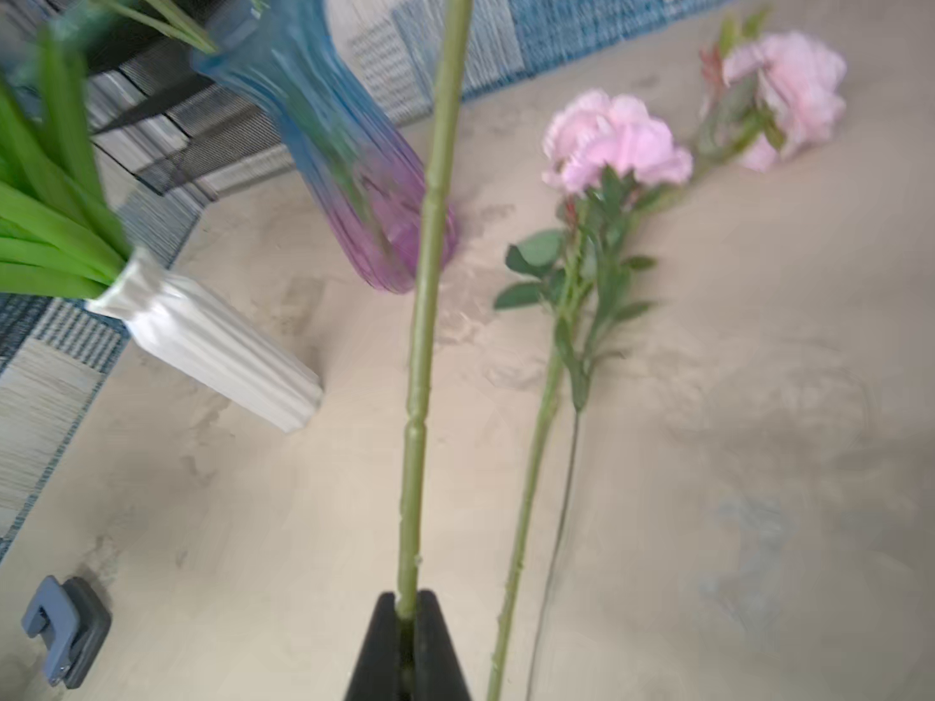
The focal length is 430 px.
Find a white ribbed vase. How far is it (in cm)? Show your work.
Location: (186, 327)
Endpoints: (116, 280), (316, 410)
Apparent size = √((316 - 116)² + (410 - 280)²) = 239 px
True size ≈ 18.1 cm
Depth = focal length · true size / apparent size = 430 · 18.1 / 239 = 32.6 cm
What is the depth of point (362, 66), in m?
0.569
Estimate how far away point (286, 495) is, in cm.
37.4
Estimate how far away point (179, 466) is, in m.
0.472
